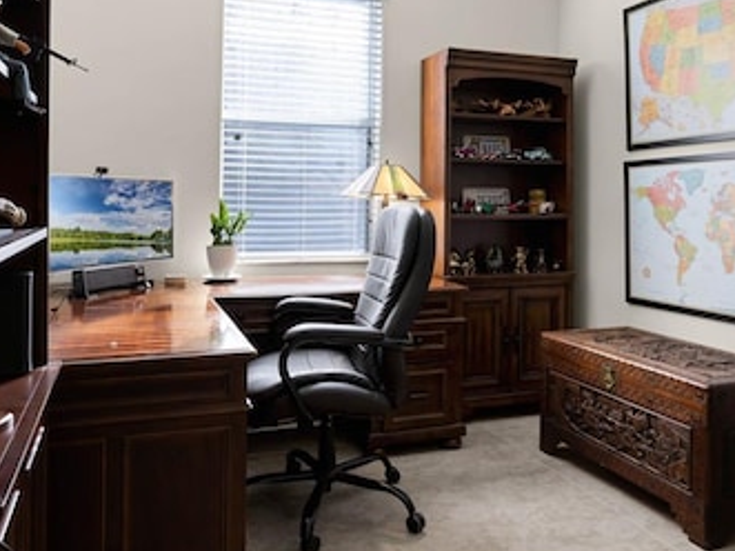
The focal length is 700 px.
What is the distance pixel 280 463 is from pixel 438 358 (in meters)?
0.94

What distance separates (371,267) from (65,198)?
1470 mm

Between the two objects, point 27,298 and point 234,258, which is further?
point 234,258

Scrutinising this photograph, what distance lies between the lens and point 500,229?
448 centimetres

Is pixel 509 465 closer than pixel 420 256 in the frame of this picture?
No

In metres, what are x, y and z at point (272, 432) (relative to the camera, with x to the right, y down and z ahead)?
(-0.52, 0.84, 3.95)

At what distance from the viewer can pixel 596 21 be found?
4166mm

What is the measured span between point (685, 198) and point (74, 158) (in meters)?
3.15

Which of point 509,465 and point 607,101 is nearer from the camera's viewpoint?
point 509,465

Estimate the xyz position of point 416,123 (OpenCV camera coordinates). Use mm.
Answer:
(303, -940, 4235)

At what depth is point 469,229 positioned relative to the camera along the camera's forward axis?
437 centimetres

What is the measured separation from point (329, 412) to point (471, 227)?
2.09 m

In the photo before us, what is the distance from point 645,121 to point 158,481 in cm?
310

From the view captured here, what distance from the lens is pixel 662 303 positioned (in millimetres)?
3732

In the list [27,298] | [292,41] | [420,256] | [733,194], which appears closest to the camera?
[27,298]

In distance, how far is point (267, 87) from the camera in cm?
397

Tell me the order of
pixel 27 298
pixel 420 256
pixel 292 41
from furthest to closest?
pixel 292 41 > pixel 420 256 > pixel 27 298

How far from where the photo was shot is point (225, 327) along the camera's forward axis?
2.41 metres

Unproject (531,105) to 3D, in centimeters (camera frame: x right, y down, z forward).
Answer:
(102, -106, 424)

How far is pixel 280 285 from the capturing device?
3.63 metres

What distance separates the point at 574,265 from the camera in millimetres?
4305

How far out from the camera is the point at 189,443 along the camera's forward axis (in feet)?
6.62

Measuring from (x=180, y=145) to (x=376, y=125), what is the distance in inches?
45.5
